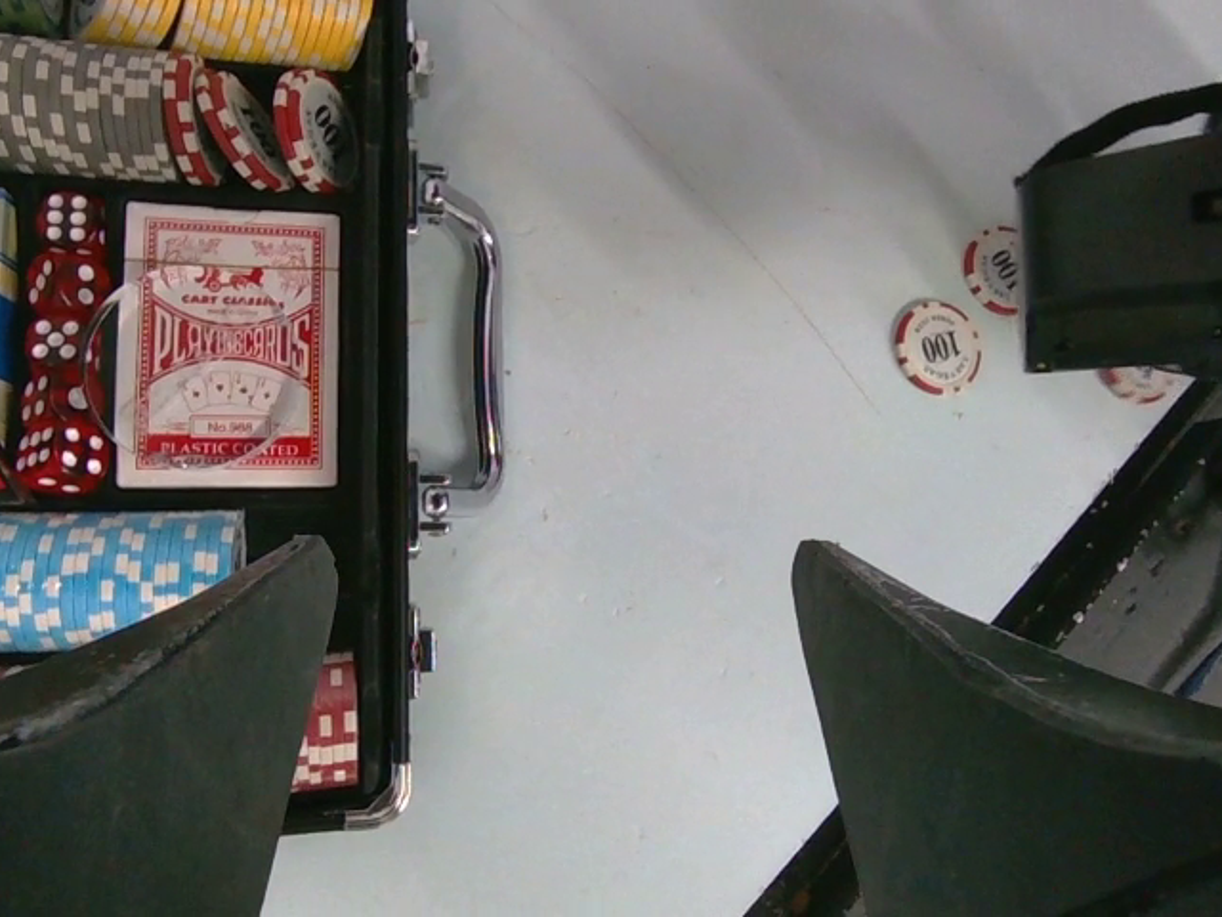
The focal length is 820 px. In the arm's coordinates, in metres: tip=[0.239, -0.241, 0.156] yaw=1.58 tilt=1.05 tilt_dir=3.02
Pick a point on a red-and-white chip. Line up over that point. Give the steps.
Red-and-white chip: pixel (239, 125)
Going straight down, the gripper lands at: (470, 571)
Error right in the picture: about -0.079 m
Error up in the picture: about 0.136 m
Picture right, in the arm's axes = (cos(yaw), sin(yaw)) = (cos(1.58), sin(1.58)) = (-0.009, 1.000)
Picture up, in the arm's axes = (-sin(yaw), cos(yaw)) = (-1.000, -0.009)
Move = error right * picture right + error up * picture up = -0.079 * (-0.009, 1.000) + 0.136 * (-1.000, -0.009) = (-0.135, -0.080) m
Goal = tip + move = (0.239, -0.241) + (-0.135, -0.080) = (0.104, -0.321) m
Length of the move = sqrt((-0.135)^2 + (-0.080)^2) = 0.157 m
Already lined up (within 0.02 m)? 0.157 >= 0.02, so no
